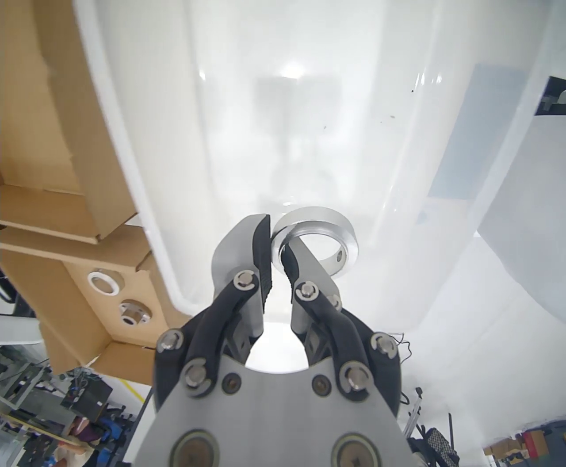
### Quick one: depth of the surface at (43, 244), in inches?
8.4

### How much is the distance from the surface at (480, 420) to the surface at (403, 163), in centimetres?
354.1

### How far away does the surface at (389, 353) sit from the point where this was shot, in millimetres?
70

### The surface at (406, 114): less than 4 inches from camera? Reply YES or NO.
NO.

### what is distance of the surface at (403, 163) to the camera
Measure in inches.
7.3

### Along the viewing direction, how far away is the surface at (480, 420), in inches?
79.8

